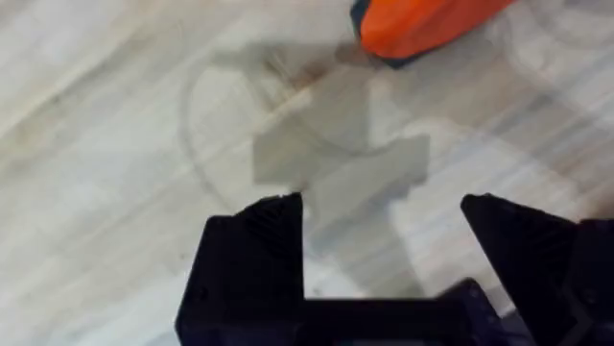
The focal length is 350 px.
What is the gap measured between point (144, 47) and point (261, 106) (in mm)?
129

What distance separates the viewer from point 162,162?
1.238 ft

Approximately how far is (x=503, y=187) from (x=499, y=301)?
14.3 cm

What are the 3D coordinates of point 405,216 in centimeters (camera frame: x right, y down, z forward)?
(11.6, 4.6, 40.0)

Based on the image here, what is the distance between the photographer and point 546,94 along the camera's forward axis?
37.3 cm

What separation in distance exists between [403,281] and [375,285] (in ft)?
0.110

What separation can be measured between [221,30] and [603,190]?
1.503 ft

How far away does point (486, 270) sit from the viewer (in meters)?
0.417

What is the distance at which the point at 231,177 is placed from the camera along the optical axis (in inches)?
15.09

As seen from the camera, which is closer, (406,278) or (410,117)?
(410,117)

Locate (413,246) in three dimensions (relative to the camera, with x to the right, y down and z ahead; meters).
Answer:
(0.128, 0.081, 0.408)

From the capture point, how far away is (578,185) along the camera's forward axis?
39.7 centimetres

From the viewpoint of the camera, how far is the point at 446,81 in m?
0.367

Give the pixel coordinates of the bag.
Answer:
(421, 23)

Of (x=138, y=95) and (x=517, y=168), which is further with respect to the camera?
(x=517, y=168)

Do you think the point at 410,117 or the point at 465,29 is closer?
the point at 465,29

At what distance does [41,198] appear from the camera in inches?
15.06

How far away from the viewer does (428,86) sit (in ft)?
1.205
